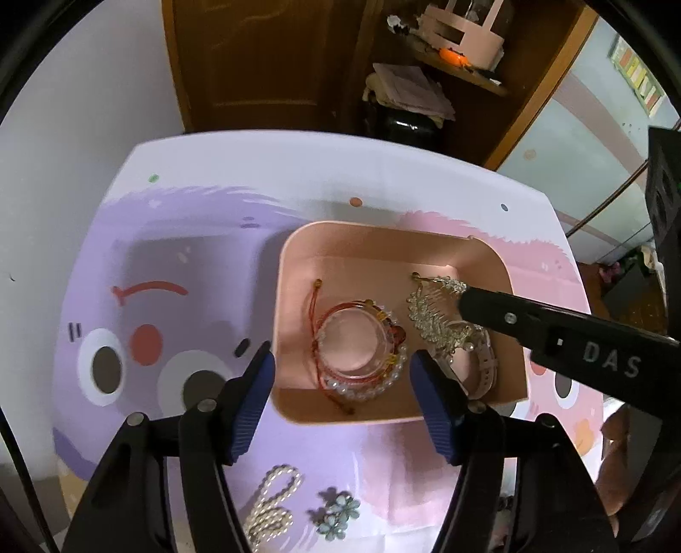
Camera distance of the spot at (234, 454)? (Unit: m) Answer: 0.06m.
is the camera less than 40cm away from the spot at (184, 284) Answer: Yes.
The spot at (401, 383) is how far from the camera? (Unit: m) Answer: 0.18m.
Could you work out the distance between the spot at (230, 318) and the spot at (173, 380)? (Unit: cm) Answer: 7cm.
